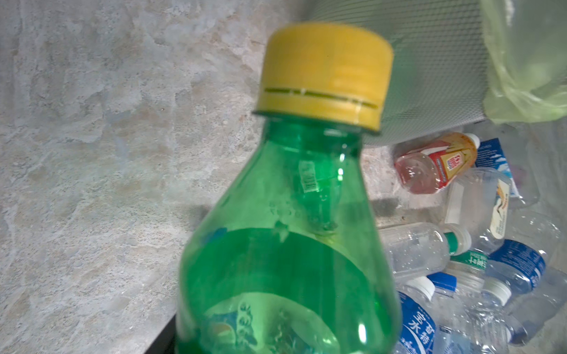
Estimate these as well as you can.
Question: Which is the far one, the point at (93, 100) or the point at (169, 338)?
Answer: the point at (93, 100)

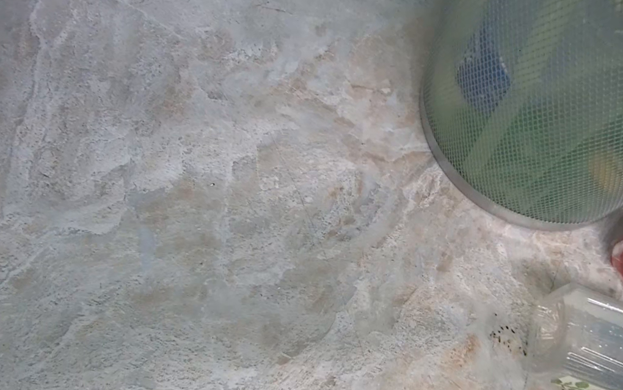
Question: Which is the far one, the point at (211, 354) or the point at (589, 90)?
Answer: the point at (211, 354)

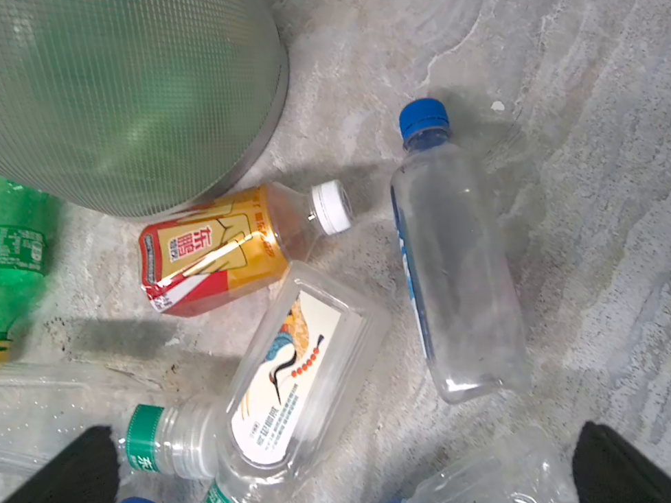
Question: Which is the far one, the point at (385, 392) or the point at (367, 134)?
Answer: the point at (367, 134)

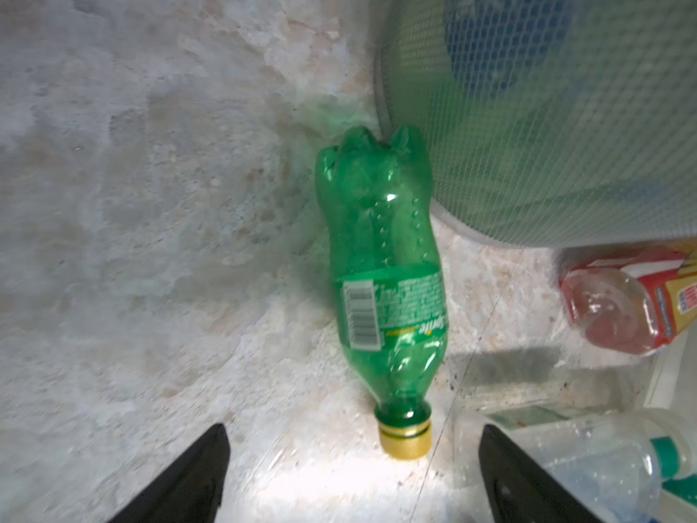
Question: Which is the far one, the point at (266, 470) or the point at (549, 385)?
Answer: the point at (549, 385)

